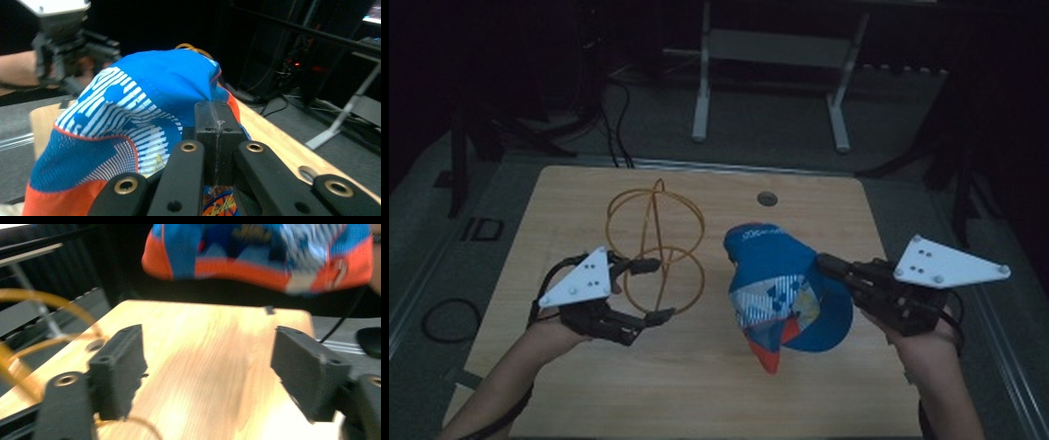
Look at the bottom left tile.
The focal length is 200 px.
Find out if point (154, 328) is farther than 1.1 m from the camera
A: Yes
B: No
Answer:
B
Find out if point (319, 401) is farther than 0.03 m from the camera
A: Yes
B: No
Answer:
A
Find out if point (7, 325) is farther than 0.6 m from the camera
A: Yes
B: No
Answer:
A
Find out if point (28, 318) is farther than 3 m from the camera
A: Yes
B: No
Answer:
B
Find out if point (154, 293) is farther than 0.6 m from the camera
A: No
B: Yes
Answer:
B
Find out if point (36, 374) is farther than 0.8 m from the camera
A: No
B: Yes
Answer:
A
Measure how far point (7, 325) and point (28, 318) are from each other.
A: 0.08 m
B: 0.24 m
C: 0.14 m
Answer:
C
Tell me the distance from the viewpoint to point (135, 365).
A: 0.09 m
B: 0.04 m
Answer:
A
